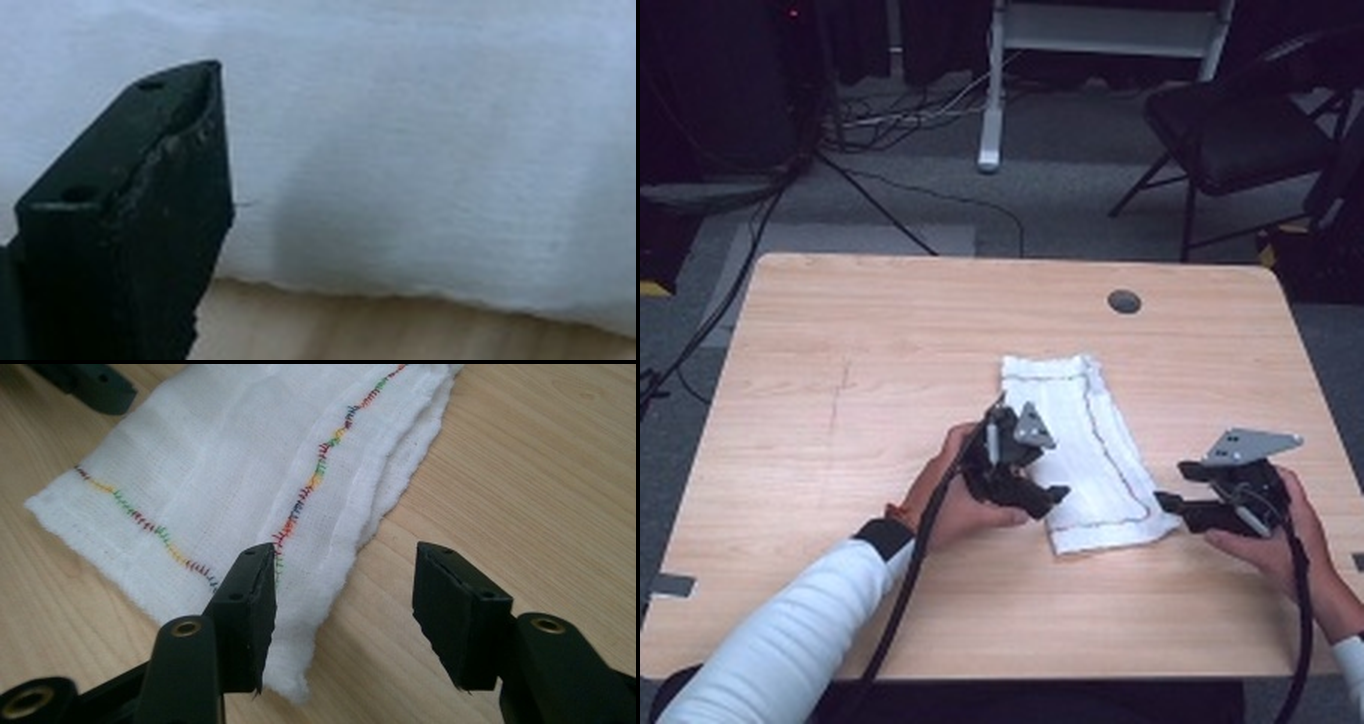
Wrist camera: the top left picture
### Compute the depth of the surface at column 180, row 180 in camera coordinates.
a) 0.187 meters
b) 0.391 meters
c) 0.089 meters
c

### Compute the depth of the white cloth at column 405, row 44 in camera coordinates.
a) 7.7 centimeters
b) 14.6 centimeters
b

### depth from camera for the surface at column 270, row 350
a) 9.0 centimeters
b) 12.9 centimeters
b

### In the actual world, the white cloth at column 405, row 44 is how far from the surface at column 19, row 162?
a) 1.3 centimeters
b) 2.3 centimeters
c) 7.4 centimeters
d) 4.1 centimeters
c

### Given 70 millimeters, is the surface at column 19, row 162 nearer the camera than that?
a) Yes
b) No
b

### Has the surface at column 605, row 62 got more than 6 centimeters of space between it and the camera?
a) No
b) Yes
b

